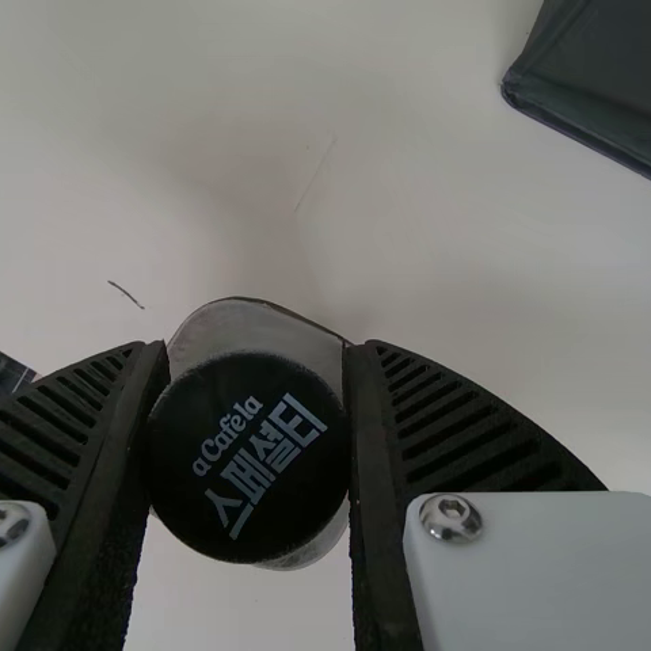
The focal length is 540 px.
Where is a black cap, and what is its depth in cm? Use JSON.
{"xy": [250, 446], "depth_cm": 9.2}
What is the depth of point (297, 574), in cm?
25.1
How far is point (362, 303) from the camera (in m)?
0.262
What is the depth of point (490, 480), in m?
0.076
